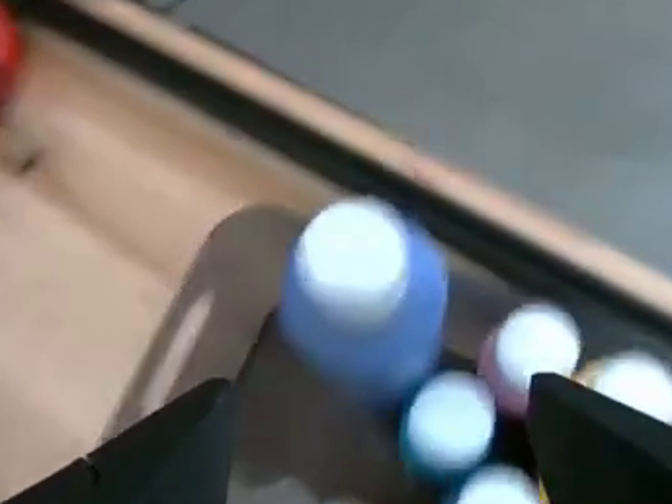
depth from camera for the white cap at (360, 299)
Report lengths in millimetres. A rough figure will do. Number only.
154
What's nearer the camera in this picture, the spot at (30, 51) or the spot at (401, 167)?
spot at (401, 167)
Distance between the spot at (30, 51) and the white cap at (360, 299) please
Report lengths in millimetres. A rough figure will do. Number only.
373
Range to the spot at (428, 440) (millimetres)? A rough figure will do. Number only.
201
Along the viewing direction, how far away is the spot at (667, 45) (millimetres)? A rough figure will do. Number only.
1343
